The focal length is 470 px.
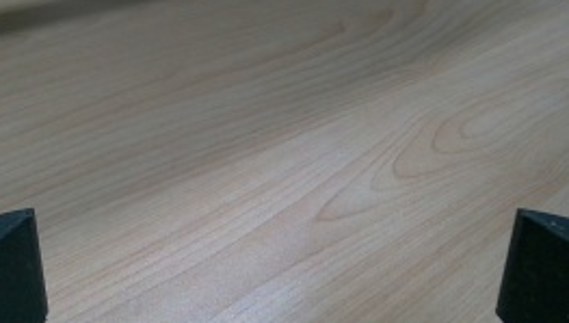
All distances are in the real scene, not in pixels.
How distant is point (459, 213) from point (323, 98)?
0.126 meters

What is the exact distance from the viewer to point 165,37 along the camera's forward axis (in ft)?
1.281

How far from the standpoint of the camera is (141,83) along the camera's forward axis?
327 mm

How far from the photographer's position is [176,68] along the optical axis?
35.0 centimetres

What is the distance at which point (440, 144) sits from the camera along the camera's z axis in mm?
310

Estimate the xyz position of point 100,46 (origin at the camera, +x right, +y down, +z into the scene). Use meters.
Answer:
(-0.147, -0.091, 0.366)

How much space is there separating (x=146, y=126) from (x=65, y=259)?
111 mm

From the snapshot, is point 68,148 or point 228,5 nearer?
point 68,148

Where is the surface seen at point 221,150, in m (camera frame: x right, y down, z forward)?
(-0.038, -0.006, 0.276)

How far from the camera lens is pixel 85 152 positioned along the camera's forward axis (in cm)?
25.9

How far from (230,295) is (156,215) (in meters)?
0.060

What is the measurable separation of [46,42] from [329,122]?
0.233 m

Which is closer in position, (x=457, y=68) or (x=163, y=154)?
(x=163, y=154)

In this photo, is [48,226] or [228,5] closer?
[48,226]

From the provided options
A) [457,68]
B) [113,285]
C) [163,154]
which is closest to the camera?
[113,285]

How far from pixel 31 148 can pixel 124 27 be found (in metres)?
0.178

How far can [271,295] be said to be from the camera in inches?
7.80

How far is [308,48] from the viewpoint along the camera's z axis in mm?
402

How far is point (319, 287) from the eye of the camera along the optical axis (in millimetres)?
206

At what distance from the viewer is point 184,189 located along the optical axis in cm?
24.5

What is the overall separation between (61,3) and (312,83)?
25.3cm

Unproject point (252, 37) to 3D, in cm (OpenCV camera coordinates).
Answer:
(-2.9, -10.4, 40.8)

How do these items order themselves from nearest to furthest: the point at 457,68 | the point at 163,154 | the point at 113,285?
1. the point at 113,285
2. the point at 163,154
3. the point at 457,68
